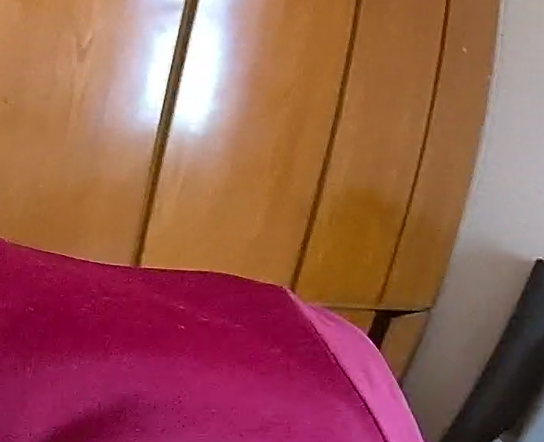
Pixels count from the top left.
Estimate the true distance between pixel [533, 400] and the glossy wooden wardrobe seen at [69, 35]. Use m. 1.303
Q: distance between pixel [79, 100] and pixel [13, 423] in m? 0.664
How much distance separates the camera from pixel [86, 36] in m? 0.668
